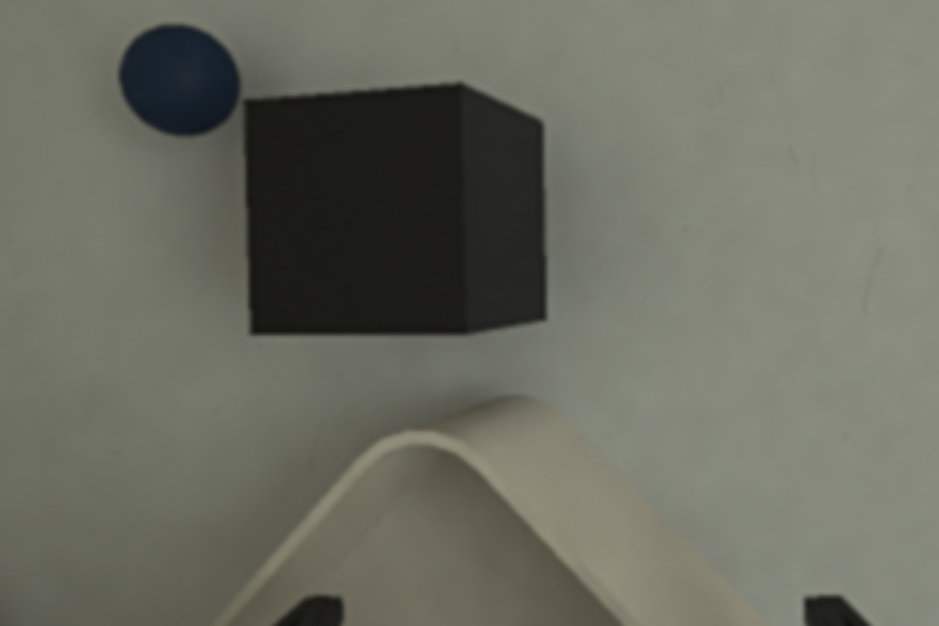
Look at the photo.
Gripper tips nearest to the ball or the cube @ (393,212)?
A. the cube
B. the ball
Answer: A
How far to the left or right of where the gripper is pointing is point (241,342)?
A. right 96 mm
B. left 96 mm
Answer: B
Does the direction the gripper faces take it within 30 mm of point (367,579)?
A. No
B. Yes
Answer: A
How far forward, along the gripper's axis, is point (367,579) from the tips of the jaws?
A. 33 mm
B. 18 mm
C. 61 mm
Answer: C
How much up or down, in end-effector terms, separates the jaws' aim from point (241,342)?
A. up 22 mm
B. down 22 mm
Answer: A
left or right to line up w/ point (353,579)?
A. right
B. left
Answer: B
